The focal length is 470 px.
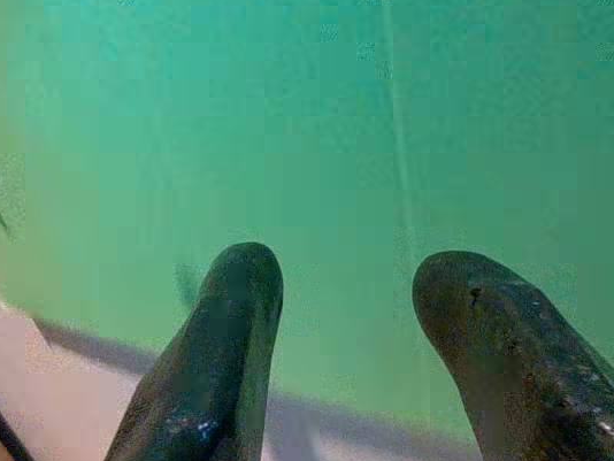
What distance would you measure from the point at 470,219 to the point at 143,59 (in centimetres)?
15.5

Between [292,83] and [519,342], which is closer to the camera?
[519,342]

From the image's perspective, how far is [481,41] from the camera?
13.8 centimetres

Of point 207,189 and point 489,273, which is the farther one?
point 207,189

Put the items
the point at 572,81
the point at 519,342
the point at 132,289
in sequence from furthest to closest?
the point at 132,289 → the point at 572,81 → the point at 519,342

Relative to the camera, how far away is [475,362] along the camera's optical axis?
7.7 centimetres

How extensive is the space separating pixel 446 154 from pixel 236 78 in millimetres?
89

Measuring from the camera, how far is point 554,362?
61mm

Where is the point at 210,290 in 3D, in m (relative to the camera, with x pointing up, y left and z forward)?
(-0.010, 0.017, 0.079)

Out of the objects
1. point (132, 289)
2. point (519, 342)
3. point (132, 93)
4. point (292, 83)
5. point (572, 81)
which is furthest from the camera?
point (132, 289)

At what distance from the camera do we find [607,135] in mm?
132

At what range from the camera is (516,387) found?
0.06m

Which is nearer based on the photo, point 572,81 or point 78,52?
point 572,81

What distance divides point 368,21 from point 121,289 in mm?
234

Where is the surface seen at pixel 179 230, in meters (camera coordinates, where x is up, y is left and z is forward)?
(0.000, 0.068, 0.244)

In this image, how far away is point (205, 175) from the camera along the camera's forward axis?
0.713ft

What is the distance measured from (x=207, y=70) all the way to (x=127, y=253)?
13.7 cm

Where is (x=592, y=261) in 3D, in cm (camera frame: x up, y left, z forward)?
(-1.0, -9.5, 15.0)

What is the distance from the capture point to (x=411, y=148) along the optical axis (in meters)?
0.16

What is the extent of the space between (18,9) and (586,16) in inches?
9.78

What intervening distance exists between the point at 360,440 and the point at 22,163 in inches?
10.67

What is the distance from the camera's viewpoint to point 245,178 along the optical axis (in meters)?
0.21

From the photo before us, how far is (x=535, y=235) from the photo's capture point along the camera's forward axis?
15.5cm
